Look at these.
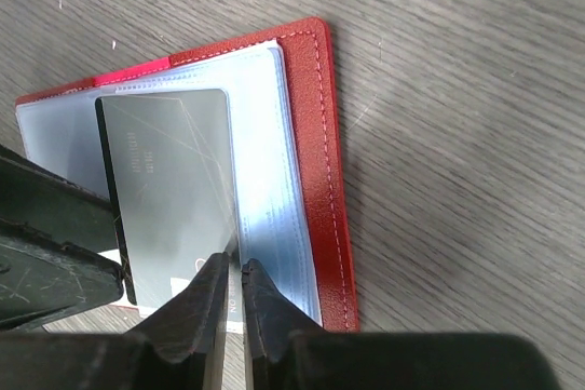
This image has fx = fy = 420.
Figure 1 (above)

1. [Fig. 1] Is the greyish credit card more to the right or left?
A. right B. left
B
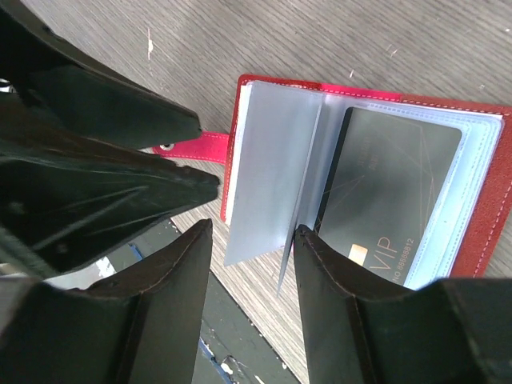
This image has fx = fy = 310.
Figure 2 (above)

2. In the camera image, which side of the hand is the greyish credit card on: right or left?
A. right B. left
A
